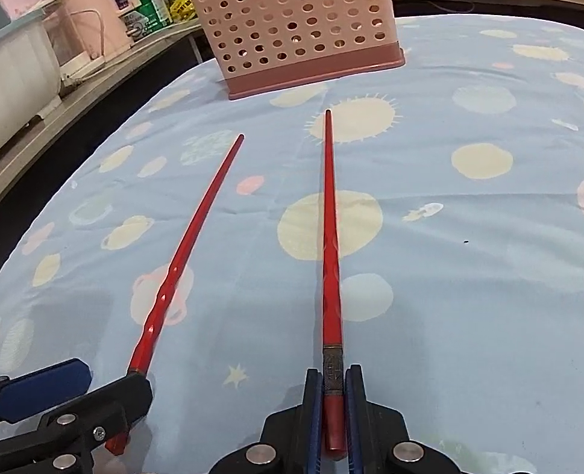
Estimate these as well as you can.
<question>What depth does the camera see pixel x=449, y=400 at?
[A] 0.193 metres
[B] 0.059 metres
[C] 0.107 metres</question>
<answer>C</answer>
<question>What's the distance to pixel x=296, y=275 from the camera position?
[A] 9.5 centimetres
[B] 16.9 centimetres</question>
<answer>B</answer>
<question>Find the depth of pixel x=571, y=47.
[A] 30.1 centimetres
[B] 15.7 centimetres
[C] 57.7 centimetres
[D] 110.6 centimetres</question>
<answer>A</answer>
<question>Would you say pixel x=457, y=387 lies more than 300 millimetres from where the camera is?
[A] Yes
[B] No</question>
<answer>B</answer>
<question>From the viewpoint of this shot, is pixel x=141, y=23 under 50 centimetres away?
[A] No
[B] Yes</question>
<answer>A</answer>
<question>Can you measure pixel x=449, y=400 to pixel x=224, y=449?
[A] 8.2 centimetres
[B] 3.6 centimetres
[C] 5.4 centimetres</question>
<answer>A</answer>
